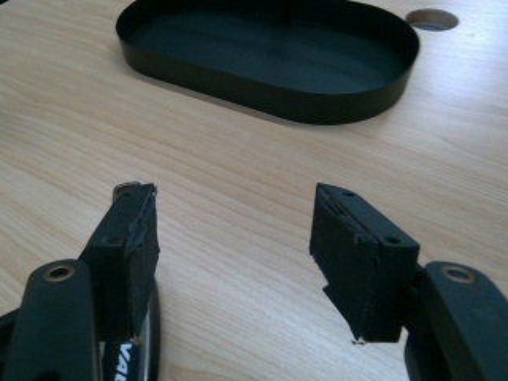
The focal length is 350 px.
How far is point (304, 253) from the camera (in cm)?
20.9
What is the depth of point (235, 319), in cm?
18.9
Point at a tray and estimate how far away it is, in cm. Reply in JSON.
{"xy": [283, 102], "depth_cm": 27.4}
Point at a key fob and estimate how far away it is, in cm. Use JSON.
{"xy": [135, 350], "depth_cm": 16.7}
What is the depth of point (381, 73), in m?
0.306
